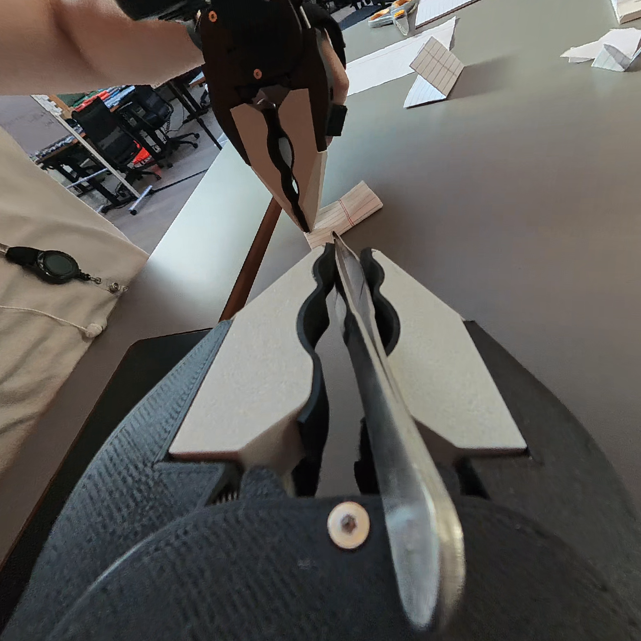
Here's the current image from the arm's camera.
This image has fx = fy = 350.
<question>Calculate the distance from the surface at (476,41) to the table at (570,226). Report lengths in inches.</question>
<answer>12.4 inches</answer>
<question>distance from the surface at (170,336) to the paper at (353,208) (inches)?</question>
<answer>7.1 inches</answer>
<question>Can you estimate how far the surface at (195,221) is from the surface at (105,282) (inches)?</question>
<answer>4.4 inches</answer>
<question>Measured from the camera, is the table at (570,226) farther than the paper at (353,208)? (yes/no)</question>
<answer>no</answer>
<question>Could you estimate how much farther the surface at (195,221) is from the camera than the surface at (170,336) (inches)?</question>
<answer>4.5 inches</answer>
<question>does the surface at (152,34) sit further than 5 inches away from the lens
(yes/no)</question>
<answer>yes</answer>
